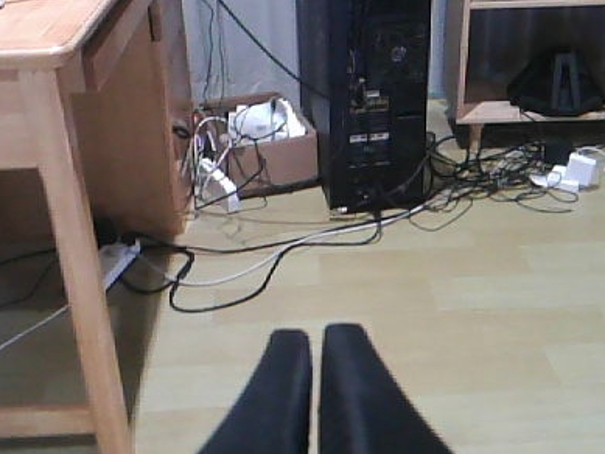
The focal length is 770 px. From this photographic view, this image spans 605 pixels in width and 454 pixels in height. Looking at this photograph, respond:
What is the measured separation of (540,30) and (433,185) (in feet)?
2.466

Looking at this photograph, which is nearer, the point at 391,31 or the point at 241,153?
the point at 391,31

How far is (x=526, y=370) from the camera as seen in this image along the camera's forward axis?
1502mm

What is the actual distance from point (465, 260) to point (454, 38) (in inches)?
31.06

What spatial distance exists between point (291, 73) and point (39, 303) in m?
1.137

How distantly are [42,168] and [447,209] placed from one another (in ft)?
4.050

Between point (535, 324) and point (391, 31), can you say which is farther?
point (391, 31)

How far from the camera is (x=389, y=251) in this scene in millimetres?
1860

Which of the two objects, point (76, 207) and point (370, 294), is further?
point (370, 294)

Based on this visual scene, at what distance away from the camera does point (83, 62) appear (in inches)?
43.99

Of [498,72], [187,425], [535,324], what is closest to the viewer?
[187,425]

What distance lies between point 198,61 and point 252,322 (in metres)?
1.151

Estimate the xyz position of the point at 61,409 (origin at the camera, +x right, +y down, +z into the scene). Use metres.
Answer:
(-0.386, 0.292, 1.265)

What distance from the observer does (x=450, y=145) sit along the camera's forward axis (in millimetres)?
2340

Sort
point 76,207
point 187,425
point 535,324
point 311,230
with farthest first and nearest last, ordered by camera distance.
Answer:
point 311,230
point 535,324
point 187,425
point 76,207

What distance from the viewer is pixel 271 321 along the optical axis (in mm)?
1646

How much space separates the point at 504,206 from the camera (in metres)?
2.027

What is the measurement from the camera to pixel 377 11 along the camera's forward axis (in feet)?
5.792

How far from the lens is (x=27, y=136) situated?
1.003 metres

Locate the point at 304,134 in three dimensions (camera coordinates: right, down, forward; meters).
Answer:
(0.005, -0.253, 2.096)

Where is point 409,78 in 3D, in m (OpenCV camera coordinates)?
(0.263, -0.362, 1.857)

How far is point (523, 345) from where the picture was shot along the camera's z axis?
61.36 inches
